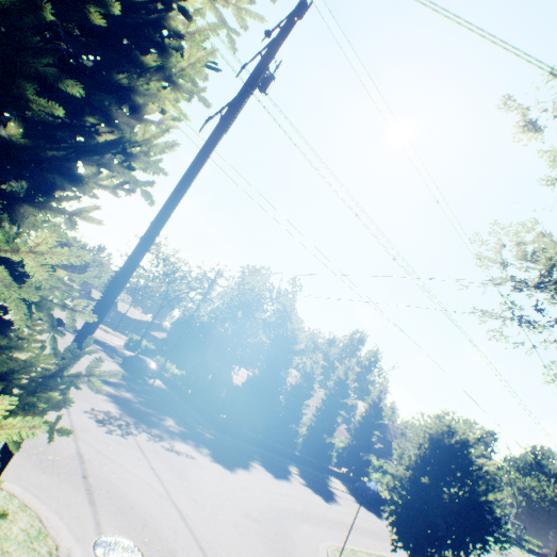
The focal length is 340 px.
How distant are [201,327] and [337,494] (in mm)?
17674

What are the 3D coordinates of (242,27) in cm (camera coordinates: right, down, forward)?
(-38, -260, 376)

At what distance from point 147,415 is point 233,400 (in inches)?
384

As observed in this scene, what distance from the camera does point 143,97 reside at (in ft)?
11.4

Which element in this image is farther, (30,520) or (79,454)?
(79,454)

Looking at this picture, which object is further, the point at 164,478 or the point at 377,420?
the point at 377,420

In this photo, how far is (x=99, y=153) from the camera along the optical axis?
2.89 m

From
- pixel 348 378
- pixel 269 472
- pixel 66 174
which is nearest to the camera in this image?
pixel 66 174

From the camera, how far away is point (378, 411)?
116 feet

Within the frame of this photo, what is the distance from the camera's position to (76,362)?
9.69 feet

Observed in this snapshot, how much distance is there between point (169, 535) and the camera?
7.94 metres

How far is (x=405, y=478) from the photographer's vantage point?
10907 millimetres

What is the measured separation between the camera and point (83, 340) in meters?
5.32

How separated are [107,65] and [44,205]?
1468mm

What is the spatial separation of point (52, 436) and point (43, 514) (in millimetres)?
5435

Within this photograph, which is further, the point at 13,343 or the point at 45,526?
the point at 45,526

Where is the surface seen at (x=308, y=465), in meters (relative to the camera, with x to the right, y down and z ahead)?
(2.62, 16.57, 28.80)

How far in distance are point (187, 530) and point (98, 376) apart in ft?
26.9

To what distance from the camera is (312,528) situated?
1381cm

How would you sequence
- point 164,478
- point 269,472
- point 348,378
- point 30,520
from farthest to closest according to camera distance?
point 348,378 → point 269,472 → point 164,478 → point 30,520

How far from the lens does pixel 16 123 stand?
7.84 ft

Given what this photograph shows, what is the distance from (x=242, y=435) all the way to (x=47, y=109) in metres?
25.8

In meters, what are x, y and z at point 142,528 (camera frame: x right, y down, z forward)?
(-3.25, 5.98, 7.62)
